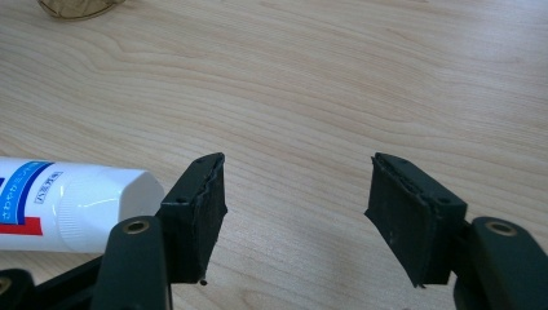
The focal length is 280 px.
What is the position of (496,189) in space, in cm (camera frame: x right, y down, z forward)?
(12.0, 1.9, 15.0)

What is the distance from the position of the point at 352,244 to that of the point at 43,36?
11.64 inches

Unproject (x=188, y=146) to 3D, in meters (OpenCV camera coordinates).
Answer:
(-0.052, -0.005, 0.171)

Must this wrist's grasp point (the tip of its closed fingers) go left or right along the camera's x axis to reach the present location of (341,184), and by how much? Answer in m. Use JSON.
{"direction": "right", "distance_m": 0.029}

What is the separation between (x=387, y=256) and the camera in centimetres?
13.2

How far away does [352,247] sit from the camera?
5.30 inches

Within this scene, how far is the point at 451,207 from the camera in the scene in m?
0.066

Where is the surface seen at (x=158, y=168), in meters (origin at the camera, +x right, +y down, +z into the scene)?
(-0.067, 0.008, 0.163)

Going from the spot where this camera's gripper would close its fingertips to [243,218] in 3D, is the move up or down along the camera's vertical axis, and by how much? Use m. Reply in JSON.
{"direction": "down", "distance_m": 0.026}

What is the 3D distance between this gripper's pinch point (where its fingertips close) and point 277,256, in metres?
0.047

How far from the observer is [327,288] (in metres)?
0.125

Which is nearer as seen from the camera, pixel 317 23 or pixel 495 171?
pixel 495 171

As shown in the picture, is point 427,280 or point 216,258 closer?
point 427,280

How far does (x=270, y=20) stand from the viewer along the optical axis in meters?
0.244

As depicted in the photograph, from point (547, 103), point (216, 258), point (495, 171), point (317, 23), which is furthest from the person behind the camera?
point (317, 23)

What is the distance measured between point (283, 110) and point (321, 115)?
2.5 centimetres

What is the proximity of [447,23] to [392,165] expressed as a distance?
0.705ft

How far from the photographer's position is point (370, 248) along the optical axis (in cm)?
13.4

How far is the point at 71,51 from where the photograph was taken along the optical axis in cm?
22.8

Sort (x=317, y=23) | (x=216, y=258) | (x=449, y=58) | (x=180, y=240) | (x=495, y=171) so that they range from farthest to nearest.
(x=317, y=23) > (x=449, y=58) > (x=495, y=171) > (x=216, y=258) > (x=180, y=240)

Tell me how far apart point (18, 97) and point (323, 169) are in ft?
0.720

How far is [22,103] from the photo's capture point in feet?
0.642

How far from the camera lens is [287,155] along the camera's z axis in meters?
0.165

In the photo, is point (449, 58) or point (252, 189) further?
point (449, 58)

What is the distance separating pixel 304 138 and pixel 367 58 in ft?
0.298

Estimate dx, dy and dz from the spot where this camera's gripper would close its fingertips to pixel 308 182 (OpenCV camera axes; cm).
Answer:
(1.0, 0.9, 4.2)

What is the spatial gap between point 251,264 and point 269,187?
0.041 metres
